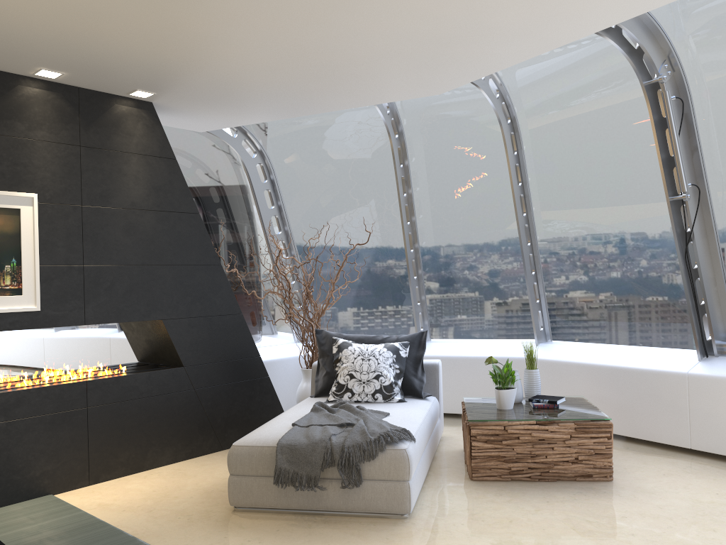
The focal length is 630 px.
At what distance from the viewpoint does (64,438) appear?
4428 millimetres

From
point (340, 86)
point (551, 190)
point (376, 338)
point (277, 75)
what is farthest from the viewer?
point (551, 190)

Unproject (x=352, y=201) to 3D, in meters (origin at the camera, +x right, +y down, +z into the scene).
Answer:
(-0.12, -0.77, 6.83)

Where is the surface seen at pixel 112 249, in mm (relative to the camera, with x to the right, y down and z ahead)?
(-1889, -174, 4739)

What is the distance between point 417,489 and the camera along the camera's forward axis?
12.8ft

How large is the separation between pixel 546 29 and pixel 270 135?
365 cm

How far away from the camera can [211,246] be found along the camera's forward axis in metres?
5.40

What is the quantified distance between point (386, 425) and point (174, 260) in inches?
89.5

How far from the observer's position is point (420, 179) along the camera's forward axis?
6481 mm

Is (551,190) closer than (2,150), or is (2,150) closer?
(2,150)

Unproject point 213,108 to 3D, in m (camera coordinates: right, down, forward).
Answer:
(-1.25, -1.37, 5.28)

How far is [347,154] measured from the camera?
6678mm

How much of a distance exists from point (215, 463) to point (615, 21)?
4.23 meters

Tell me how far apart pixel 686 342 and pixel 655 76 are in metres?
2.20

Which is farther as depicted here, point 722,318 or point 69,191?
point 722,318

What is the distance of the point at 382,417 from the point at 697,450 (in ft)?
8.42

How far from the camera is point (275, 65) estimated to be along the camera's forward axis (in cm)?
430

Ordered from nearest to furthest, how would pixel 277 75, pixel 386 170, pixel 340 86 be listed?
1. pixel 277 75
2. pixel 340 86
3. pixel 386 170

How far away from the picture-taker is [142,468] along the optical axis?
485 centimetres

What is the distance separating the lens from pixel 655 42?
450 centimetres

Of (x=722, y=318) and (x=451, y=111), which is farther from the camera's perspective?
(x=451, y=111)

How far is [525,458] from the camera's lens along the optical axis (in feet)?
14.1

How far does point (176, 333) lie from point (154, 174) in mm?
1289
